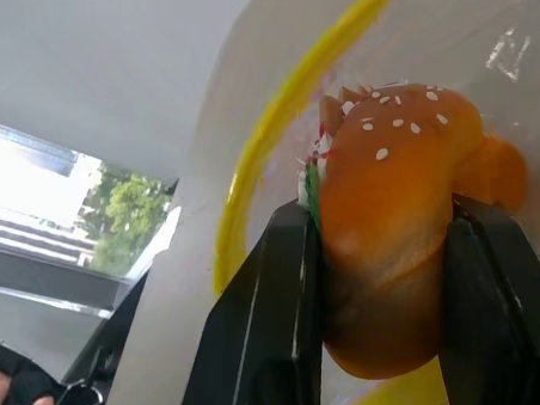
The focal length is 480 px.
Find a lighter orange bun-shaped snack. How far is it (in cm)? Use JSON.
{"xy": [399, 147], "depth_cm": 7.7}
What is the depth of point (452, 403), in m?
0.072
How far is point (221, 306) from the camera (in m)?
0.063
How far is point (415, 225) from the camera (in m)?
0.072
